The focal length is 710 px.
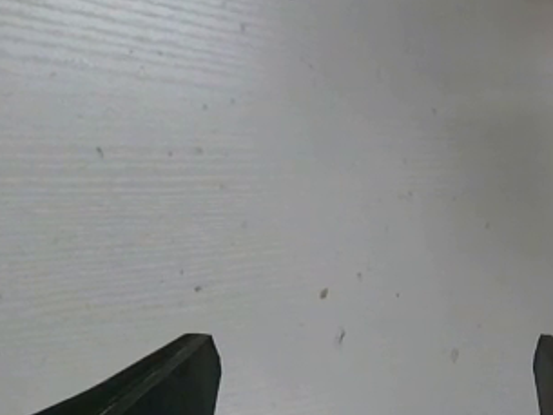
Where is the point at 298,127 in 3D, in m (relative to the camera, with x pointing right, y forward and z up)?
(0.012, 0.362, 0.039)

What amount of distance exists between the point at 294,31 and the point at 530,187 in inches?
7.87

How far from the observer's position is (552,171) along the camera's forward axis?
1.539 ft

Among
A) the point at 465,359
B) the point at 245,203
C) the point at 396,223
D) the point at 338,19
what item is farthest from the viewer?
the point at 465,359

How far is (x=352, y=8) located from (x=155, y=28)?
109 millimetres

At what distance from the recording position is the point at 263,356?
35.4 centimetres

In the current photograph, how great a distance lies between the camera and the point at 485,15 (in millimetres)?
430

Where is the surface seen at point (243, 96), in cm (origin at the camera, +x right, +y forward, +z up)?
(-1.4, 34.6, 5.1)

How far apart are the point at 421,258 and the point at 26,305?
213 mm

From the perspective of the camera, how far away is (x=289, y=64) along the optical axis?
0.359 m

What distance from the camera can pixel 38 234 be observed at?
300 millimetres

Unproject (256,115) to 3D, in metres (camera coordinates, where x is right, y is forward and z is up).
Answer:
(-0.008, 0.350, 0.043)

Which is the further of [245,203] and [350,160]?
[350,160]

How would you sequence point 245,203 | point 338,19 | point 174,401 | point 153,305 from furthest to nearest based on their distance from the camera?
1. point 338,19
2. point 245,203
3. point 153,305
4. point 174,401

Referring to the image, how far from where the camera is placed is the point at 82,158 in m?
0.309

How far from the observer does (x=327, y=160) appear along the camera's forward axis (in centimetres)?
37.2

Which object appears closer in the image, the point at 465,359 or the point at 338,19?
the point at 338,19

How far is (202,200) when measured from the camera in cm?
33.6

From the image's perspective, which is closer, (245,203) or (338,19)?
(245,203)

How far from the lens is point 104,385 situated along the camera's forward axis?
0.378 feet

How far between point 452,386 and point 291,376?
12.1cm

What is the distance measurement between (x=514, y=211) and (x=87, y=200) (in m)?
0.270

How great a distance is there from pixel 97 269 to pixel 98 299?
13 millimetres
